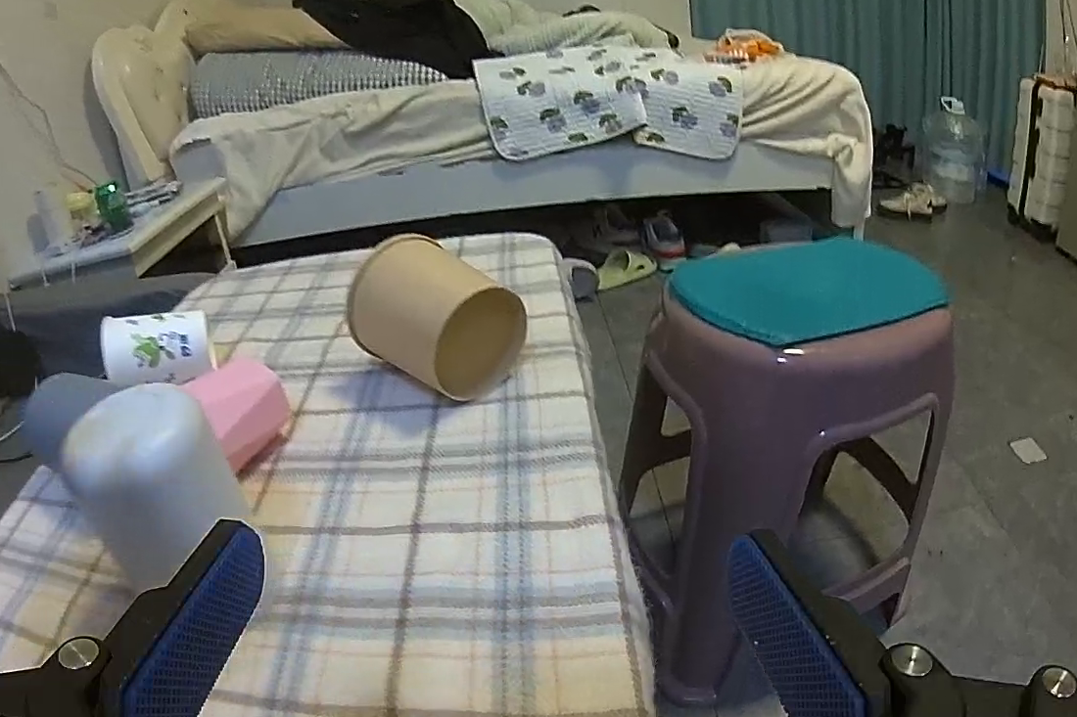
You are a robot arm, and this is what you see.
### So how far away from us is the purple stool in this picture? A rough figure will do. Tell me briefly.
476 mm or so.

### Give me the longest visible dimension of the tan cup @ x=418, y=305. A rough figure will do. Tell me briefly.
I'd say 115 mm.

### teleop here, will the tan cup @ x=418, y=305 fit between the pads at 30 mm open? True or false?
false

